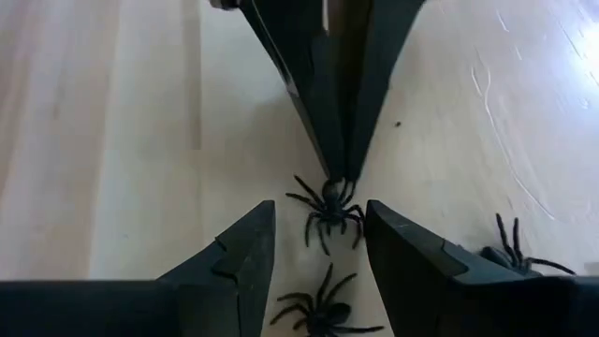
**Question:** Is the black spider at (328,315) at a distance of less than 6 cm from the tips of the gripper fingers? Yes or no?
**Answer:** yes

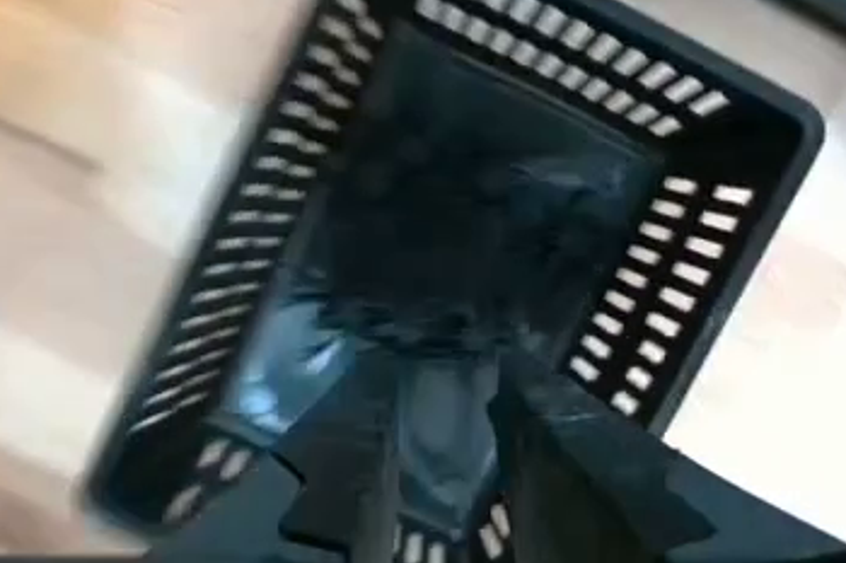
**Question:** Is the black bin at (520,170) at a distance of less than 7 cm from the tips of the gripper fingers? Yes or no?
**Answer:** no

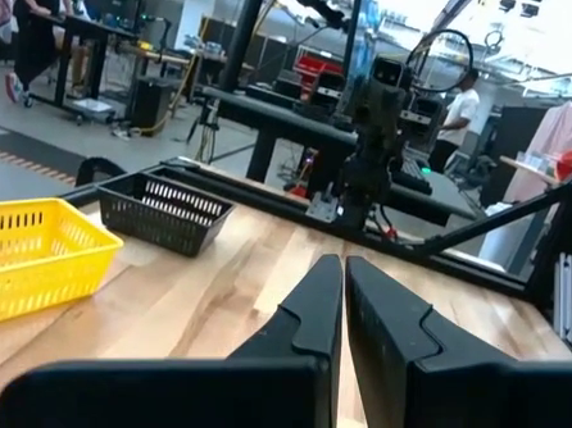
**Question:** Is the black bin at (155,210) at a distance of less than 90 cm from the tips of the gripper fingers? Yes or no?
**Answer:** yes

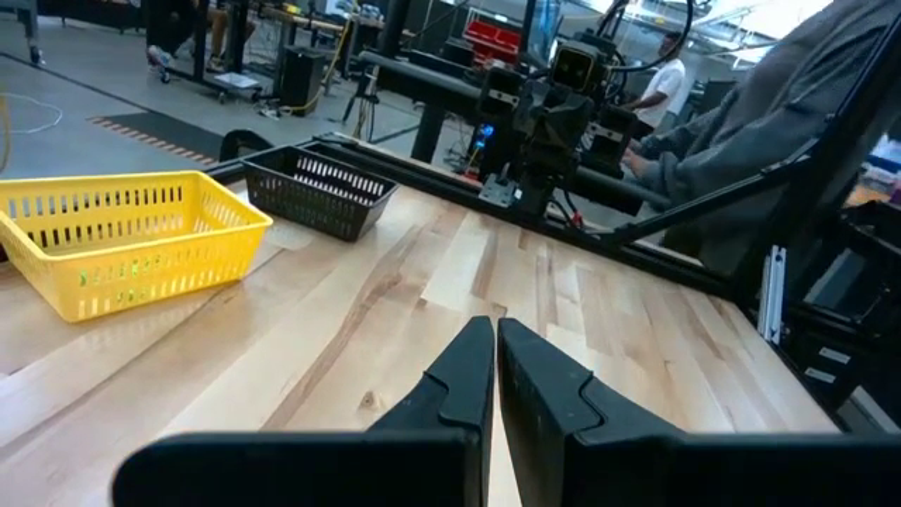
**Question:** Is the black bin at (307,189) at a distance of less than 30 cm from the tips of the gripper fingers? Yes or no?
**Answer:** no

